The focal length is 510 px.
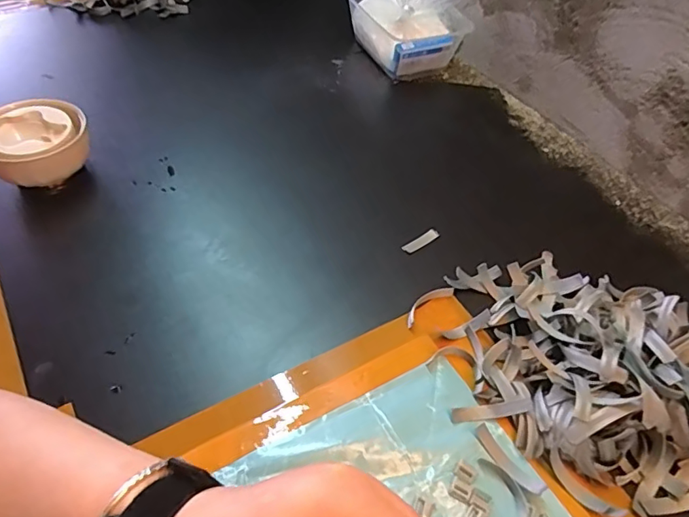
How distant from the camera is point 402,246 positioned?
1.456 feet

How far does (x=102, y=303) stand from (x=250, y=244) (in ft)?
0.41

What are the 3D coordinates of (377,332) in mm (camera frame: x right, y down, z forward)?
(25, 56, 385)

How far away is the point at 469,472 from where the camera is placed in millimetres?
319

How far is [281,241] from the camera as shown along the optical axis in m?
0.43

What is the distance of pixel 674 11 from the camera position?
1.454 feet

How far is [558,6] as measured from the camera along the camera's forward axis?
1.751ft

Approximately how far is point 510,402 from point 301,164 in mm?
292

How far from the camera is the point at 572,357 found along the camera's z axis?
35.3 centimetres

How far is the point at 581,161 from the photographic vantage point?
54.6cm

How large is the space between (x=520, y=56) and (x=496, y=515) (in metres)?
0.50

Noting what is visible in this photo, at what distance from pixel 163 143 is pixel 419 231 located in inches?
10.96

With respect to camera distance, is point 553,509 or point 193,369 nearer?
point 553,509

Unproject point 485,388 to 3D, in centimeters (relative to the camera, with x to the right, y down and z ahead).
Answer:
(9.8, 9.0, 35.3)

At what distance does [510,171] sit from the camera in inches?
20.76

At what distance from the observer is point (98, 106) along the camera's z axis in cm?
56.5

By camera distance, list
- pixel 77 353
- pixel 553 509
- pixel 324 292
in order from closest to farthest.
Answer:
pixel 553 509 < pixel 77 353 < pixel 324 292

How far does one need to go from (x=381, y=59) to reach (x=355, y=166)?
0.686ft

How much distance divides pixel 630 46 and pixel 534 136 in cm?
11.9

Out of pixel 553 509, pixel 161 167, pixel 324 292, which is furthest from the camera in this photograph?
pixel 161 167

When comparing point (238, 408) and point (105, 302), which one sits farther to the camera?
point (105, 302)

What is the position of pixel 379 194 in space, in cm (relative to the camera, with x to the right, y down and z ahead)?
(3.3, -6.1, 48.4)

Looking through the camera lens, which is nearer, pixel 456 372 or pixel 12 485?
pixel 12 485
